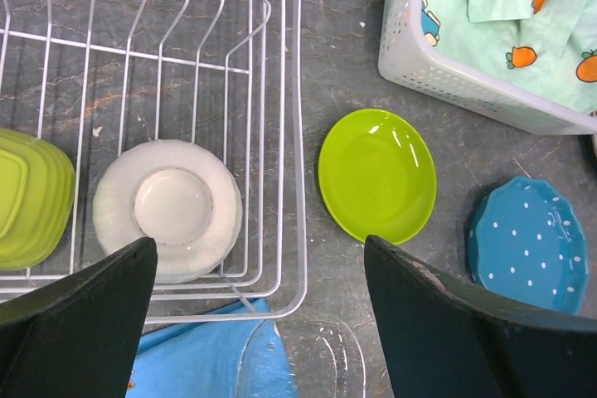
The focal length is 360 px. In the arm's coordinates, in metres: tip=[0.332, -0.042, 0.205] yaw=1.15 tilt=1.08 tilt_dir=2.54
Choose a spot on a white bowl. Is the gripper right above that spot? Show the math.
White bowl: pixel (168, 194)
Going straight down, the gripper lands at: (209, 252)
Error right in the image ≈ -0.031 m
Error up in the image ≈ 0.038 m
Image right, in the arm's axes = (cos(yaw), sin(yaw)) = (cos(1.15), sin(1.15)) = (0.408, 0.913)
Image up, in the arm's axes = (-sin(yaw), cos(yaw)) = (-0.913, 0.408)
Move = error right × image right + error up × image up = -0.031 × (0.408, 0.913) + 0.038 × (-0.913, 0.408) = (-0.047, -0.013) m
Goal = tip + move = (0.332, -0.042) + (-0.047, -0.013) = (0.285, -0.055) m
Length of the move = √((-0.047)² + (-0.013)²) = 0.049 m
Lined up (within 0.02 m)? 0.049 ≥ 0.02, so no
